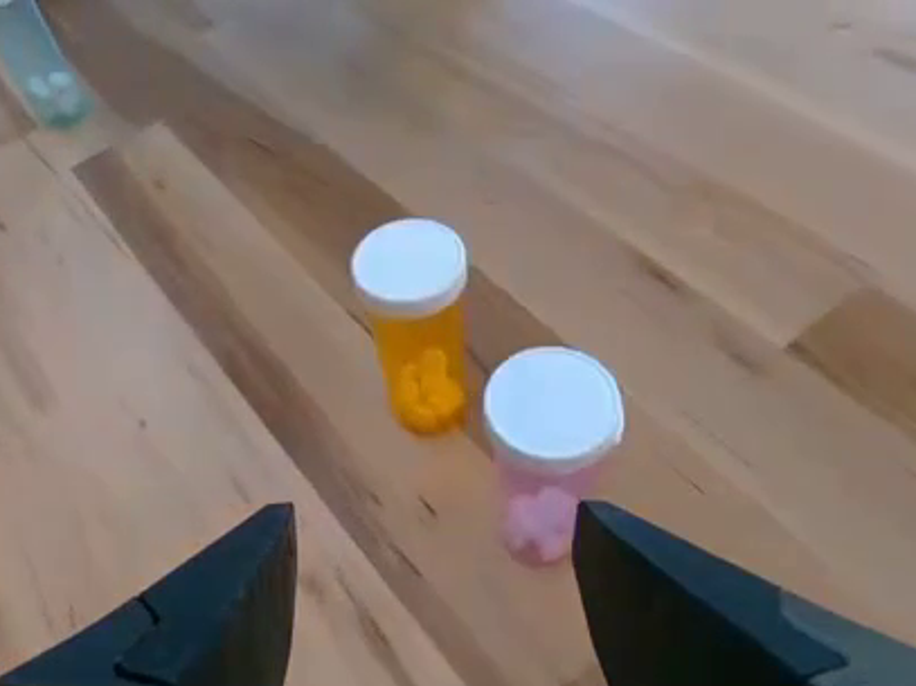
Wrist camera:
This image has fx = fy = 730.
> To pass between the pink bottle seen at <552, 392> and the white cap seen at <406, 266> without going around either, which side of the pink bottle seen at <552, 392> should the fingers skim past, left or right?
left
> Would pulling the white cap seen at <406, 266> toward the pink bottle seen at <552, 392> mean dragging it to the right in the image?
yes
